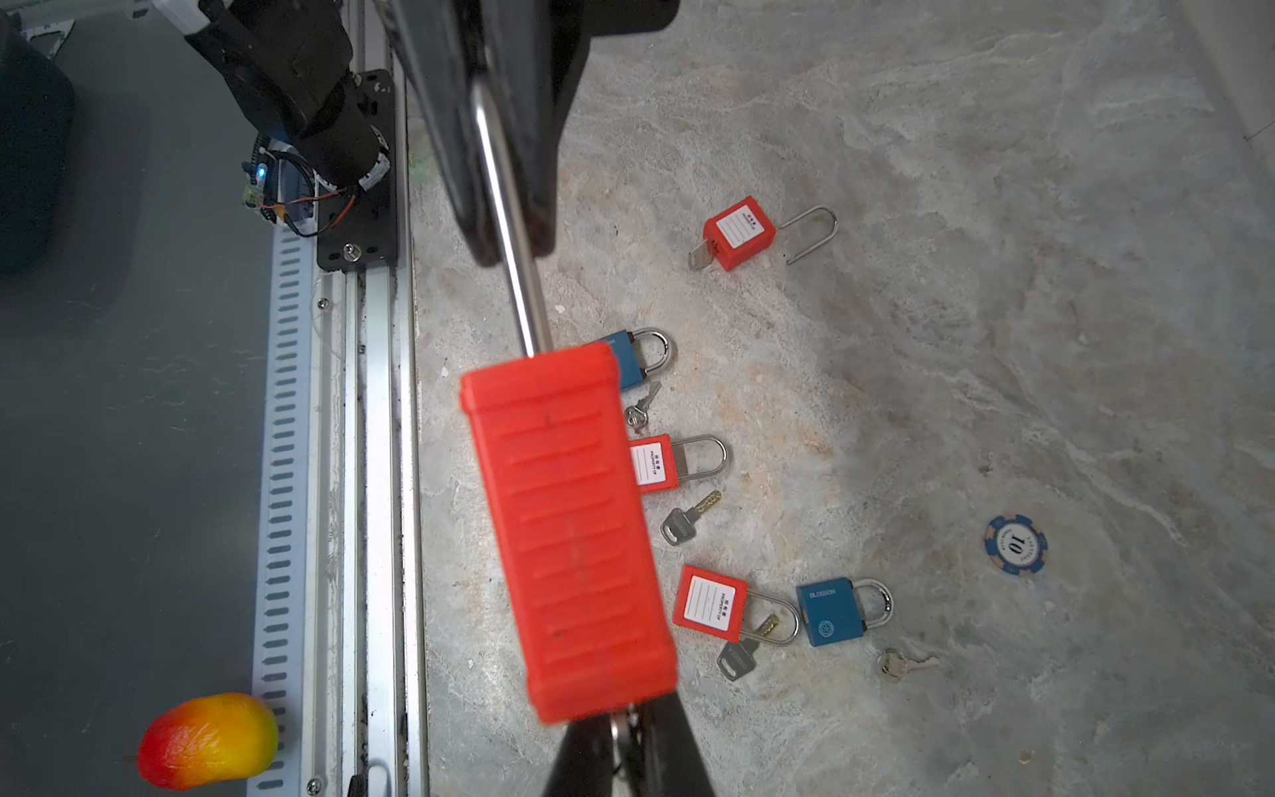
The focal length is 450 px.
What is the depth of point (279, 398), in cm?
38.7
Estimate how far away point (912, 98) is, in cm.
40.4
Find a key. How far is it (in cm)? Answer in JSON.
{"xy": [620, 726], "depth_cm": 7.4}
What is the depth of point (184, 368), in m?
0.400
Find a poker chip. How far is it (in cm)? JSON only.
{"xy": [1015, 544], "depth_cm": 31.8}
